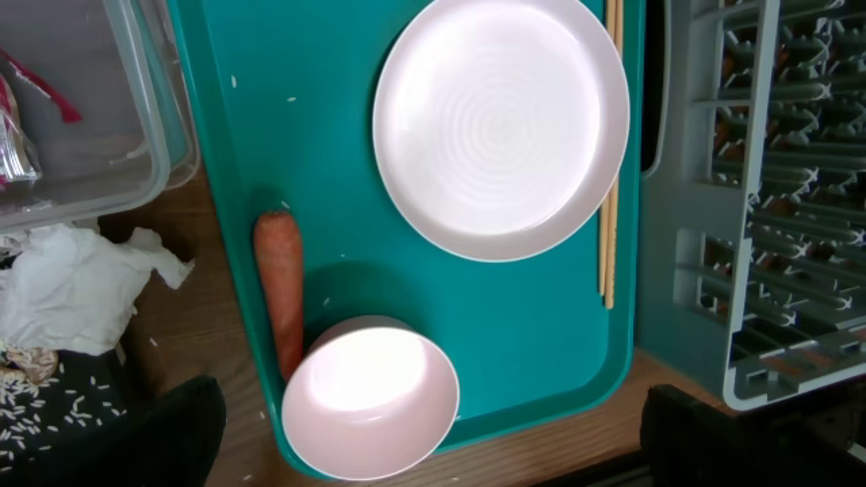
- So is the white plate at (501,110) left of the fingers, or right of them?
= right
- What is the remaining forward travel for the fingers to reach the white napkin at (73,282) (cm)? Leave out the unit.
= 11.7
- Measure how far the orange carrot at (275,234) is from the gripper's fingertips. [cm] Leave out the unit.
= 20.3
- In this picture, the white napkin at (73,282) is left of the gripper or right?
= left
